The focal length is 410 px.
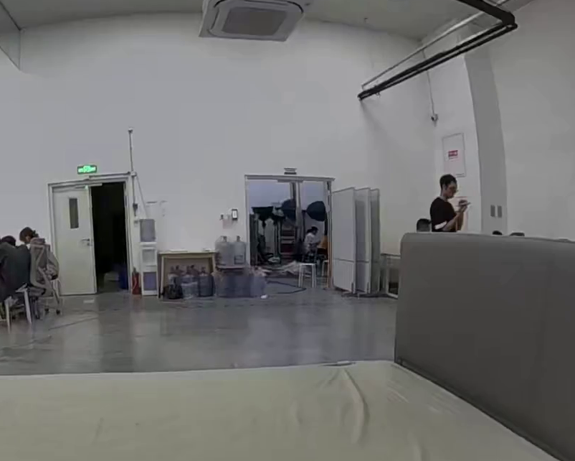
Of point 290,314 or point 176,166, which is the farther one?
point 176,166

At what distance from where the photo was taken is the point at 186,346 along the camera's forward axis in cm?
378.4

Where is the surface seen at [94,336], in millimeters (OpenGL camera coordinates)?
(-2055, -1116, -3943)

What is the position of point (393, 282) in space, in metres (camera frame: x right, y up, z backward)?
(1.988, -0.860, -7.552)

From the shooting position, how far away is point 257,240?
797.2cm

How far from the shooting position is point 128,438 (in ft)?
2.736

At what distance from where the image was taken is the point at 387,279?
735.5cm

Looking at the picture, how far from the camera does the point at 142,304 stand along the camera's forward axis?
230.75 inches

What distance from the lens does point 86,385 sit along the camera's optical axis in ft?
3.778

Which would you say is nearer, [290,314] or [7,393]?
[7,393]

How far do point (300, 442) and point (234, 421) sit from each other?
19.9 cm

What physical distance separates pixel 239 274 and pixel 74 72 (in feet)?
15.451

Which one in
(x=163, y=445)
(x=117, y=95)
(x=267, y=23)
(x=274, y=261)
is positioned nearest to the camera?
(x=163, y=445)

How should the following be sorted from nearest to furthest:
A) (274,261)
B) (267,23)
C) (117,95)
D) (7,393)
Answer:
(7,393) → (267,23) → (117,95) → (274,261)

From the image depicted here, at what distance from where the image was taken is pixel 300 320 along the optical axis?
516.1 centimetres

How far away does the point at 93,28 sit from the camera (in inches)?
263.17

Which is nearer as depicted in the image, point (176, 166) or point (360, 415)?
point (360, 415)

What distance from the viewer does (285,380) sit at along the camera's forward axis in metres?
1.341

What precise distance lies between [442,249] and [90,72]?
23.621ft

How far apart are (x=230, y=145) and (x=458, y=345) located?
260.57 inches

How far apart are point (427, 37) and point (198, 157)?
226.71 inches

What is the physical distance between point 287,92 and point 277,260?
325.9 centimetres

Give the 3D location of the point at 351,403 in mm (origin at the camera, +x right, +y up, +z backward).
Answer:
(216, -494, -1164)
